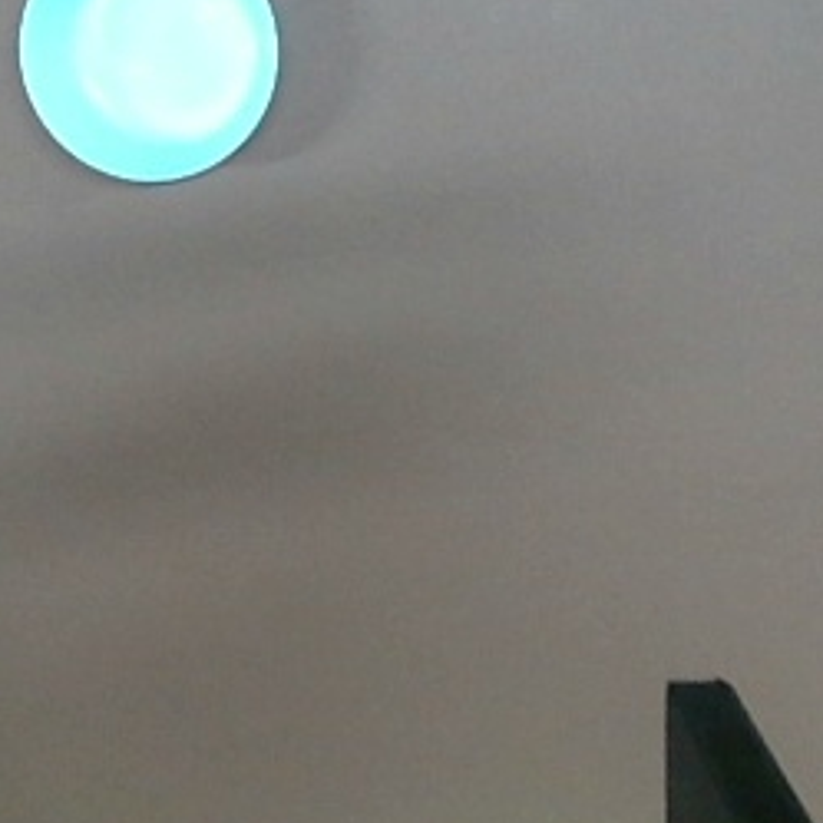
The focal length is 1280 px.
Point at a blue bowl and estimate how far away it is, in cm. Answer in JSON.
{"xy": [150, 54], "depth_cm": 60.9}
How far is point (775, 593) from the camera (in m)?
0.65
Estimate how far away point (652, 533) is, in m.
0.65
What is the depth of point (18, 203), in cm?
63.3
